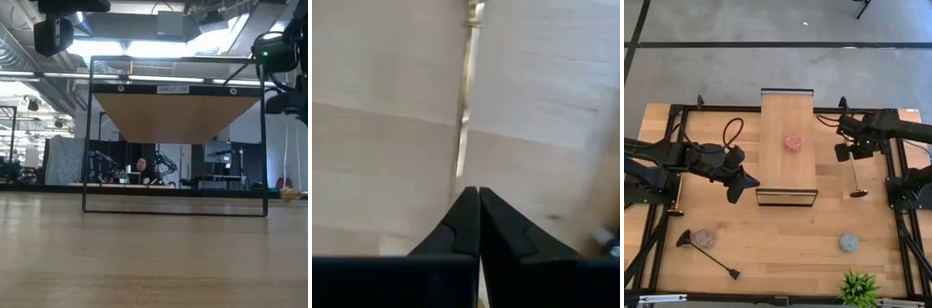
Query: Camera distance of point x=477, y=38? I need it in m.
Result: 0.172m
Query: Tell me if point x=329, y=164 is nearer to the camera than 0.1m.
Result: Nope
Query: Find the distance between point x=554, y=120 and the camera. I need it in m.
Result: 0.194m
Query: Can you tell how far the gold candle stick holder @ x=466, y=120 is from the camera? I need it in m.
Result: 0.188m
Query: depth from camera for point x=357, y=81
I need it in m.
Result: 0.174m
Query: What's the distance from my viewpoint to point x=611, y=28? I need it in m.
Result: 0.178m
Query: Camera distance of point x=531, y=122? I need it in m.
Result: 0.193m
